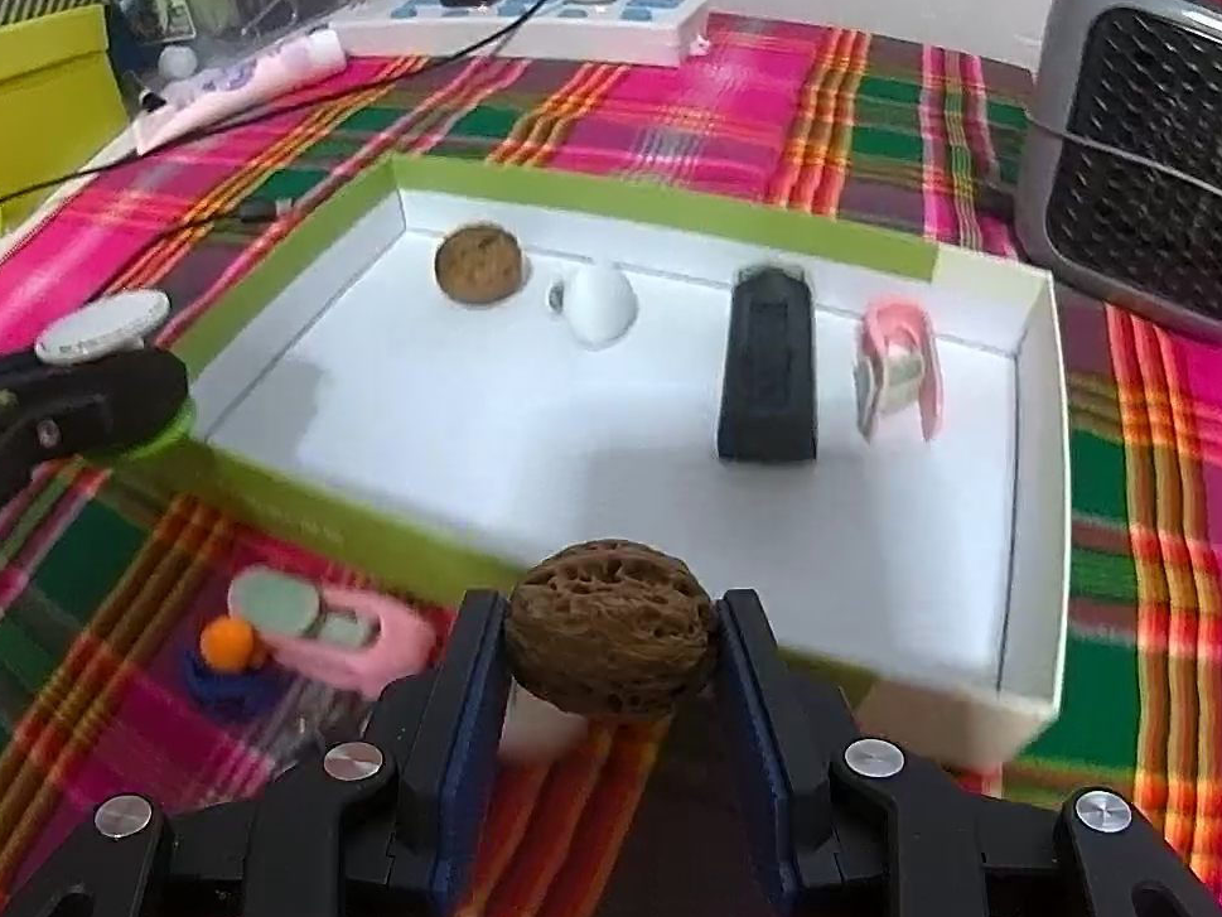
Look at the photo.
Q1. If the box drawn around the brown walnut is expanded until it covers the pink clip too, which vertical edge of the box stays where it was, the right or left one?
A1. Left

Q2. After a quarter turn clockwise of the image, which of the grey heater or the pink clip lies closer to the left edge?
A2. The pink clip

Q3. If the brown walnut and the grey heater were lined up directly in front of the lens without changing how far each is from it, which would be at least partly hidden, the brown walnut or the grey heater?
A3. The grey heater

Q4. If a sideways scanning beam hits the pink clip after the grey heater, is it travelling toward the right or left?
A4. Left

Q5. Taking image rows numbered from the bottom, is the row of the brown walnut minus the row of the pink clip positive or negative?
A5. Negative

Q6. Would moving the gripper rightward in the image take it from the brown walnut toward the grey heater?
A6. Yes

